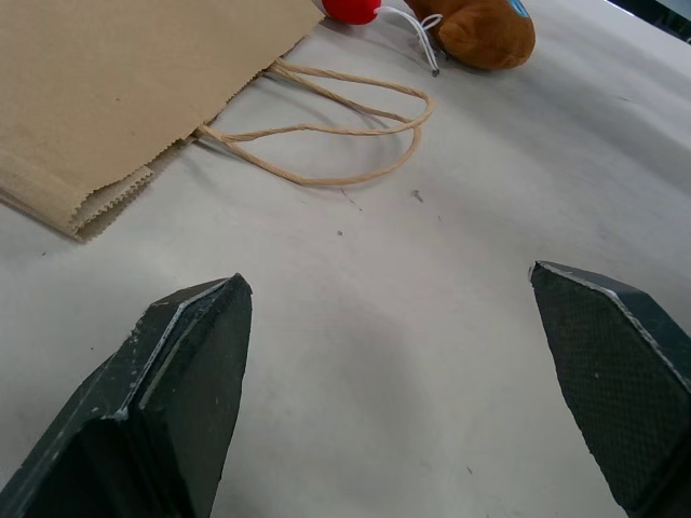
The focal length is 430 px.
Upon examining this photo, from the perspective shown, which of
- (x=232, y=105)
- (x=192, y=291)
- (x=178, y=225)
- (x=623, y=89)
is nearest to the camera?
(x=192, y=291)

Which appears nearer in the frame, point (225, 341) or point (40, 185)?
point (225, 341)

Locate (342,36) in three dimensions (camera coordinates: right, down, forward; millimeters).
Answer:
(-2, -149, 284)

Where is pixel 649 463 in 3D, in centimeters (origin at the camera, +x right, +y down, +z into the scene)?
(4.5, 3.1, 6.2)

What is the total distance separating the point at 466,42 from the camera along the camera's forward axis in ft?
0.957

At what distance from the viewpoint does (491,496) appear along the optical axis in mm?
125

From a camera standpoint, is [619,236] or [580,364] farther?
[619,236]

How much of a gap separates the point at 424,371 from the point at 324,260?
5.5 centimetres

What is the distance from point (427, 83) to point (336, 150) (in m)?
0.113

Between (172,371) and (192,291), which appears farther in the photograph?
(192,291)

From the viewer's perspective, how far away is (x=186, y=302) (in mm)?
73

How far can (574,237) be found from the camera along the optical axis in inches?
8.84

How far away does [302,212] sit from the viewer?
6.86 inches

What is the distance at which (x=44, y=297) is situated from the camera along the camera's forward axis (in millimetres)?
122

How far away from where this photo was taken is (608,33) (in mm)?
483

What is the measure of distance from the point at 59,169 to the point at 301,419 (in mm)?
113

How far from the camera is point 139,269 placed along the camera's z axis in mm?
136

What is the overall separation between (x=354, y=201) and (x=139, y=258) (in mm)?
91

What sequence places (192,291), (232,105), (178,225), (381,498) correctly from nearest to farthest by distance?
(192,291), (381,498), (178,225), (232,105)

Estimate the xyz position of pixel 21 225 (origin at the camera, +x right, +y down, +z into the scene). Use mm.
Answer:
(-103, -10, 133)

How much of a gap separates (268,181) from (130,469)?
0.445 feet

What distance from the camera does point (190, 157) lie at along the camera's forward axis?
6.86 inches

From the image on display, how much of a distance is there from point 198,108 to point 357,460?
0.506 feet
